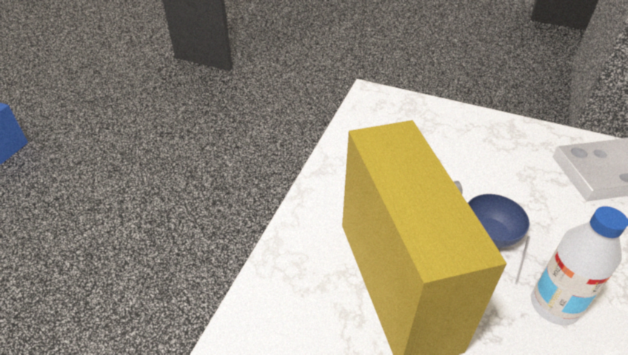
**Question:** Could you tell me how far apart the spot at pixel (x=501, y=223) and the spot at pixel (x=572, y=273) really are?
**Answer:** 16.6 cm

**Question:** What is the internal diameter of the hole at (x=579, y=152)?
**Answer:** 2.4 cm

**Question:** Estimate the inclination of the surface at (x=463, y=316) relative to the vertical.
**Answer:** 0°

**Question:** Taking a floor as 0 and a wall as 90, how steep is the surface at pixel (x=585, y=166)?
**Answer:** 0°

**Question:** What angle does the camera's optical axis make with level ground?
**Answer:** 45°

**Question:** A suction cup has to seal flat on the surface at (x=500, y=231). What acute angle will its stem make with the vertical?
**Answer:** 0°

